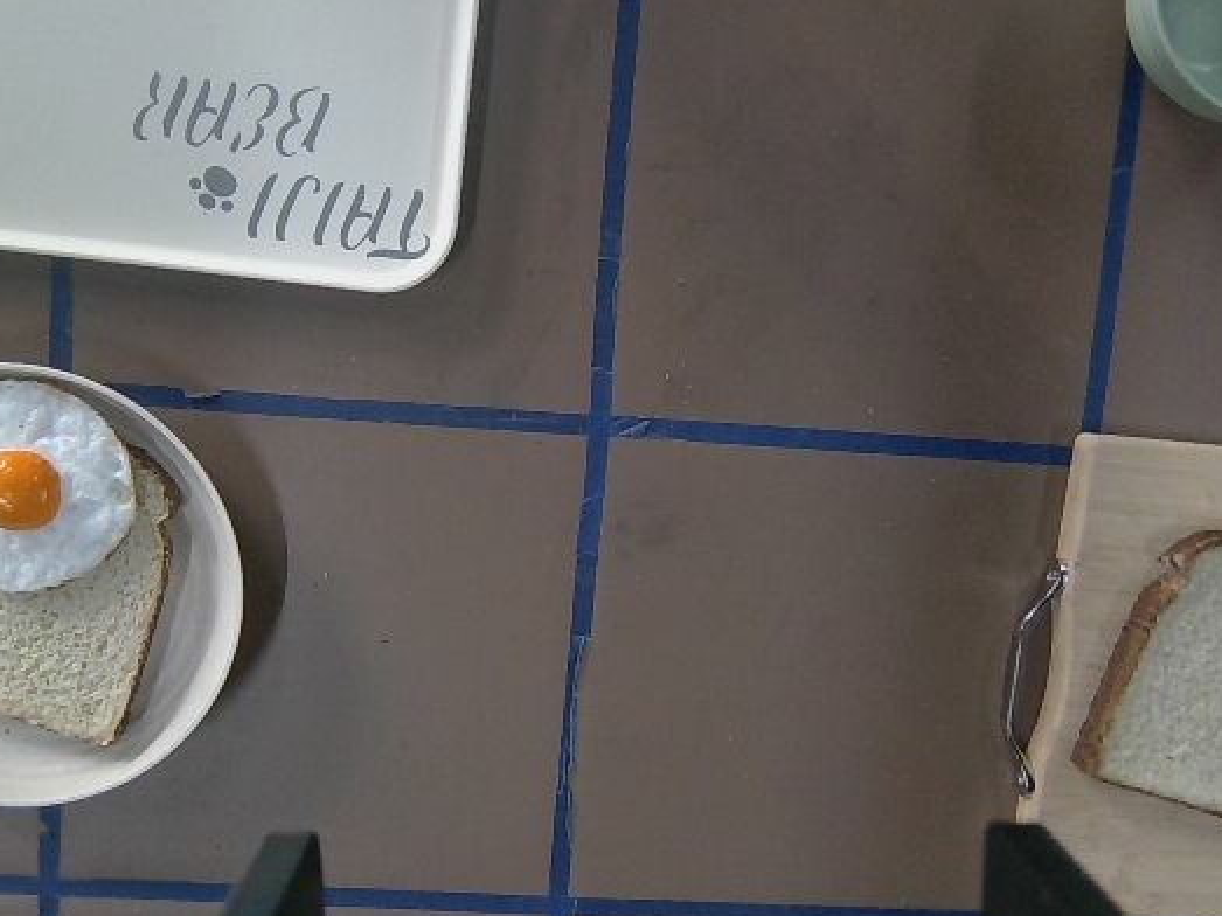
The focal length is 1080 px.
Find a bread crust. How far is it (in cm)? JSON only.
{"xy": [1087, 753], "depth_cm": 51.4}
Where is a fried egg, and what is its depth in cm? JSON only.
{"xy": [24, 470], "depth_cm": 45.5}
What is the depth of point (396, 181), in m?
0.481
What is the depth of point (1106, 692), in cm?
51.5
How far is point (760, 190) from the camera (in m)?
0.492
